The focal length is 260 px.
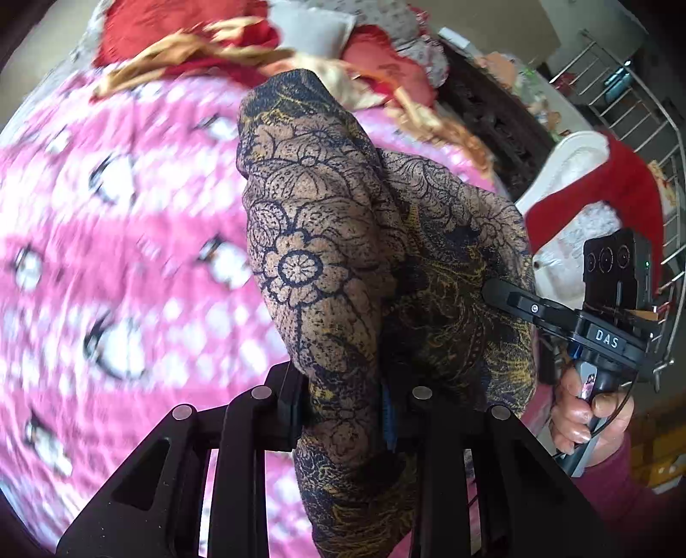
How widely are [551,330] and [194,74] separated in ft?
1.324

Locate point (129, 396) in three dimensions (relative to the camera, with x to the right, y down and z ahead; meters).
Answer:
(-0.149, 0.082, 0.129)

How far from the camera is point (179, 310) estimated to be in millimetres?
171

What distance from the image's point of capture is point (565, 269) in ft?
1.799

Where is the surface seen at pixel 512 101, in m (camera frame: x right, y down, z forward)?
(0.770, -0.800, 0.778)

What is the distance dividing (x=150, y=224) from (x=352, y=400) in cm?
20.1

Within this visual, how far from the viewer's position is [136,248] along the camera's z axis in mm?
165

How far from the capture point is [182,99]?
194 mm

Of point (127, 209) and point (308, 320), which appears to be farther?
point (127, 209)

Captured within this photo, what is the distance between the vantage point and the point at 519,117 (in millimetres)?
785

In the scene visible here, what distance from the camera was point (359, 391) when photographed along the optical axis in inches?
3.42

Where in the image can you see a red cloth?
(600, 189)

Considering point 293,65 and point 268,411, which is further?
point 293,65

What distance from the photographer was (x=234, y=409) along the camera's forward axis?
7.4 centimetres

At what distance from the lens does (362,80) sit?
383 mm

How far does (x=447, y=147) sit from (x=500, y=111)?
2.300 ft

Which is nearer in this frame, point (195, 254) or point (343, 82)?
point (195, 254)

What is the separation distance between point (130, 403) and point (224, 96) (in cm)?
31.1

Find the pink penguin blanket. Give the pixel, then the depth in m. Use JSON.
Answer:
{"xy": [129, 258], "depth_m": 0.161}
